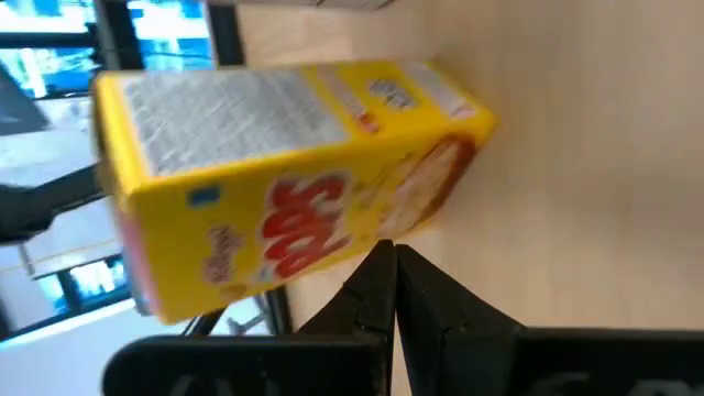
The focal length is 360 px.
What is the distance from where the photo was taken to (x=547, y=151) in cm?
12.4

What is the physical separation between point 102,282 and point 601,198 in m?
3.60

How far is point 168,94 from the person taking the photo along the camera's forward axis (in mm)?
101

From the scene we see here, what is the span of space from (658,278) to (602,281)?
0.02 m

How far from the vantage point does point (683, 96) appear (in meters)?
0.09

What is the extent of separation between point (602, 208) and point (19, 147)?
10.635 feet

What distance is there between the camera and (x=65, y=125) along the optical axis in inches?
96.24

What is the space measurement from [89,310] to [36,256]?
635 mm

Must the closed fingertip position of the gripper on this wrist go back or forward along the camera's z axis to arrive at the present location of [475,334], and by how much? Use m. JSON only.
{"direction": "back", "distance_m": 0.053}

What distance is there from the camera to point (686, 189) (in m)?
0.09

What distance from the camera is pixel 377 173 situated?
122 millimetres

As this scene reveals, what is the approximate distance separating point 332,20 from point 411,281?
0.27 m

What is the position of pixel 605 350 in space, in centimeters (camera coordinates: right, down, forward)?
(2.4, 1.5, 3.5)

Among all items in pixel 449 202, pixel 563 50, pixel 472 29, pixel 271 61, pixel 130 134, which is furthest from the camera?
pixel 271 61

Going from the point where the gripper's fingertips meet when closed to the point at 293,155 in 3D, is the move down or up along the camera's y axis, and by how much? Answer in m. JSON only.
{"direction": "up", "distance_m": 0.030}

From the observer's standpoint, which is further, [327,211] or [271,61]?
[271,61]

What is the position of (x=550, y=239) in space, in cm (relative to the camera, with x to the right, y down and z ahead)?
(7.0, 1.5, 13.1)

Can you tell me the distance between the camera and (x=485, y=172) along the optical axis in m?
0.15

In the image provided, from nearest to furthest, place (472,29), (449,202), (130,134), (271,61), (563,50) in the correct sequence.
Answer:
(130,134) → (563,50) → (472,29) → (449,202) → (271,61)

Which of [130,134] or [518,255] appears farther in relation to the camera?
[518,255]

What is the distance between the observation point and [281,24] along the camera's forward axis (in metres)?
0.37

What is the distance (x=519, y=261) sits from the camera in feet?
0.47

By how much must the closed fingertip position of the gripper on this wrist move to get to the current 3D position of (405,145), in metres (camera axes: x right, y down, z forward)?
(0.005, -0.036, 0.009)

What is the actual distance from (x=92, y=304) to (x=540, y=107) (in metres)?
3.67

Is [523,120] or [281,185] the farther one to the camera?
[523,120]

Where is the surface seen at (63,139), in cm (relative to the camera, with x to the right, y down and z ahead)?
(-205.9, -41.0, 244.9)

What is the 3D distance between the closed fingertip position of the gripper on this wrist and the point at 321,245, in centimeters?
3.8
